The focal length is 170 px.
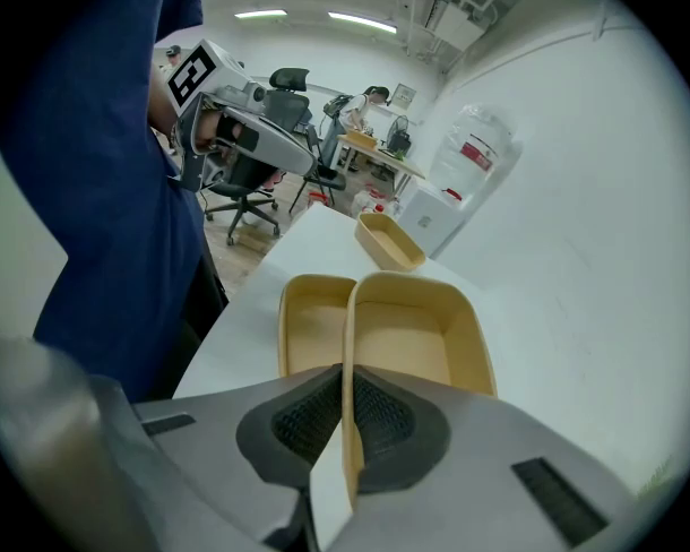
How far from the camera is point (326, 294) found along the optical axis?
0.248 meters

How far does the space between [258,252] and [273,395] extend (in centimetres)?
134.7

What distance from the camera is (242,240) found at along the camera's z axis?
4.063 feet

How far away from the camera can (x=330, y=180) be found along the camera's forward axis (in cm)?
148.6

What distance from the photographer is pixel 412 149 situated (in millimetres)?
3246

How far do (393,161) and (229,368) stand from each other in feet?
6.869

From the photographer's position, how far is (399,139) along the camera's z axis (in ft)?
10.476

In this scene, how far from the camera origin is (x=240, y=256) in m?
1.149

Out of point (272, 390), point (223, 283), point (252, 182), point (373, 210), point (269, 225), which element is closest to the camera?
point (272, 390)

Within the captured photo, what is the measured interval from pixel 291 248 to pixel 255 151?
18.6 cm

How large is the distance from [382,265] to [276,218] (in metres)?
1.483

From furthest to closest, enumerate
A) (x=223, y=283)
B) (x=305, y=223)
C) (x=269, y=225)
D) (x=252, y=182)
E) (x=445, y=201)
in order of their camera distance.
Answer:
(x=269, y=225), (x=223, y=283), (x=445, y=201), (x=305, y=223), (x=252, y=182)

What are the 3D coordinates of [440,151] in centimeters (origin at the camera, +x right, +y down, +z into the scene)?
(46.2, -61.5, 66.2)

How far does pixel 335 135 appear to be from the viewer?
5.235 feet

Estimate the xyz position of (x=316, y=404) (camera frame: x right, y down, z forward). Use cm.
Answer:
(-1.4, 6.2, 7.0)

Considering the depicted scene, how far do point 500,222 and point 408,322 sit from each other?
2.292ft

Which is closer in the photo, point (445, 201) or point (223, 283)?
point (445, 201)

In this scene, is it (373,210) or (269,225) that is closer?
(373,210)

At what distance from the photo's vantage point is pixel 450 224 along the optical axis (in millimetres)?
767

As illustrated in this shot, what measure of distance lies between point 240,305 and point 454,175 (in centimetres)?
94.3

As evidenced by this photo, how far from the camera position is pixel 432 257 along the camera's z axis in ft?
3.001

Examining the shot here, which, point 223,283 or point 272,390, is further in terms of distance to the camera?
point 223,283

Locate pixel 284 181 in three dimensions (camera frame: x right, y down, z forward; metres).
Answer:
(-0.791, -1.238, 2.014)
